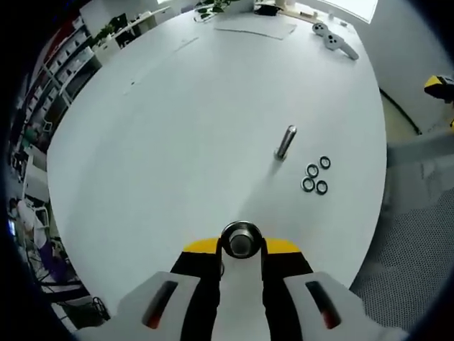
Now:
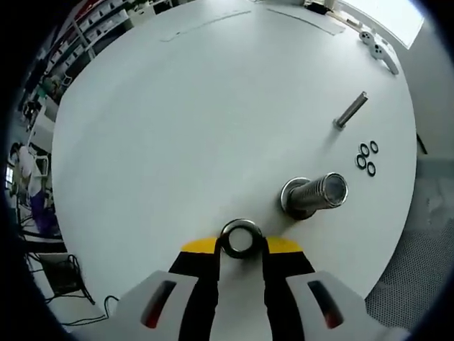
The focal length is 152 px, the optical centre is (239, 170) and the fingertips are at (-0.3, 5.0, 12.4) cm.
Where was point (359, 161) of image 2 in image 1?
[306, 184]
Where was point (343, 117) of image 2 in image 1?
[281, 150]
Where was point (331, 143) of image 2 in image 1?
[274, 176]
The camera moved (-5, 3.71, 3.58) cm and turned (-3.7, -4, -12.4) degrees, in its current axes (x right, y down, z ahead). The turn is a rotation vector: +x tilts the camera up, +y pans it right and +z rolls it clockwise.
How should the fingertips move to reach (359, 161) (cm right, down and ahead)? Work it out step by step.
In image 1: (306, 184)
Lens distortion: too large to triangulate
Estimated depth ≈ 14.3 cm
Right of the camera ≈ 14.7 cm
Down from the camera ≈ -1.2 cm
From the fingertips = (right, down, depth) − fingertips = (14.7, -1.2, 14.3) − (-0.3, 5.0, 12.4) = (15.0, -6.2, 1.9) cm
Is that point where the fingertips would close? no
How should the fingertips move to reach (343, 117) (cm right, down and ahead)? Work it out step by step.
In image 1: (281, 150)
Lens distortion: too large to triangulate
Estimated depth ≈ 13.1 cm
Right of the camera ≈ 11.5 cm
Down from the camera ≈ -5.9 cm
From the fingertips = (right, down, depth) − fingertips = (11.5, -5.9, 13.1) − (-0.3, 5.0, 12.4) = (11.8, -10.9, 0.7) cm
Is that point where the fingertips would close? no
